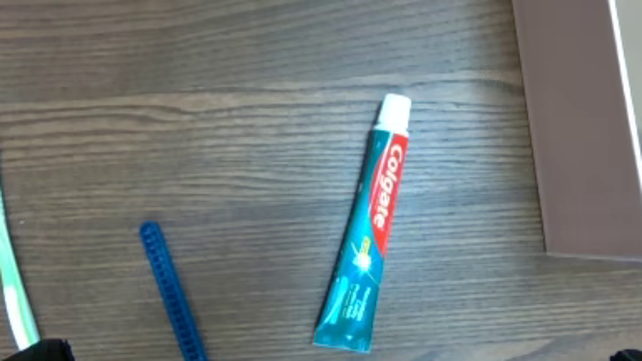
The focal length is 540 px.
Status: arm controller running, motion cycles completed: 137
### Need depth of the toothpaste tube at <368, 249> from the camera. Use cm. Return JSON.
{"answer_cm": 30.0}

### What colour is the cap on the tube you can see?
The cap is white.

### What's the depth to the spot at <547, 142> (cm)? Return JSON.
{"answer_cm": 29.6}

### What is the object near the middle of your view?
It is a tube of Colgate toothpaste.

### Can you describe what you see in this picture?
A Colgate toothpaste tube lies on a wood-grain surface, with a dark blue stick-like item and a pale green and white one to its left and part of a brownish box-like object at the upper right.

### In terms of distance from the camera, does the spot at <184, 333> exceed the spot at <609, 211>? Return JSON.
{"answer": true}

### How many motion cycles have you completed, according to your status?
I have completed 137 motion cycles.

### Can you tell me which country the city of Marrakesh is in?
Marrakesh is in Morocco.

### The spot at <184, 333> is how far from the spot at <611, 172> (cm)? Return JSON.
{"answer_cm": 23.1}

